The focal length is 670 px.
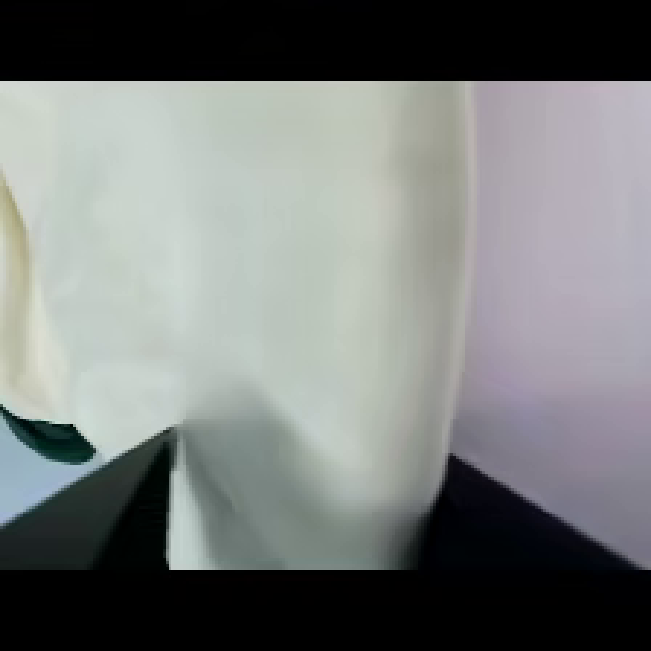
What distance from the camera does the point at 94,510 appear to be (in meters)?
0.121

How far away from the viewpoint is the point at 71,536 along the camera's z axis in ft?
0.362

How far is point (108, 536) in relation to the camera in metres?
0.120

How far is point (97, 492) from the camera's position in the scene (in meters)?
0.127

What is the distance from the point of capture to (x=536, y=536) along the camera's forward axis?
11.2 cm

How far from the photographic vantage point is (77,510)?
0.120 meters

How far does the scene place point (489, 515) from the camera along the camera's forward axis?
0.390ft

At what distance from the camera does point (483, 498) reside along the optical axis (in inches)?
4.98

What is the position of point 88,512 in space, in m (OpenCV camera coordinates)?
(-0.035, 0.027, 0.119)

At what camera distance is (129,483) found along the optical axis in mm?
133
